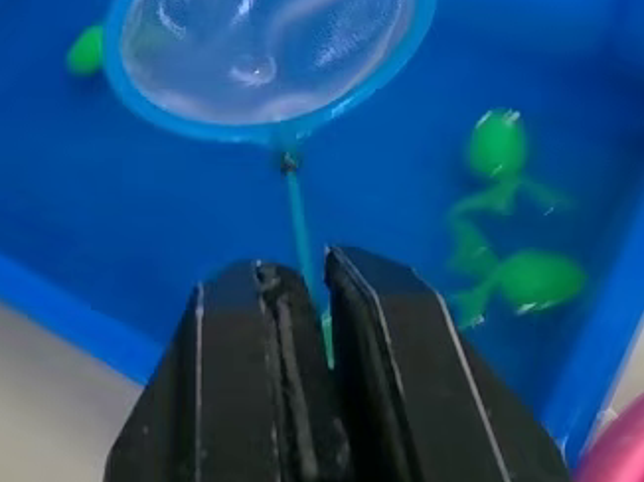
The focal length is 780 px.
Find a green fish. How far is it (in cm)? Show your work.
Position in the image: (536, 279)
Edge pixels: (511, 255), (525, 313)
Size in pixels = √((525 - 511)² + (313 - 255)²) = 60 px
Actual size ≈ 1.7 cm
Distance = focal length × actual size / size in pixels = 780 × 1.7 / 60 = 22.1 cm
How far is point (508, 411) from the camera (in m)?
0.064
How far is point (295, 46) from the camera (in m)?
0.188
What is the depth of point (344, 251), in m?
0.087
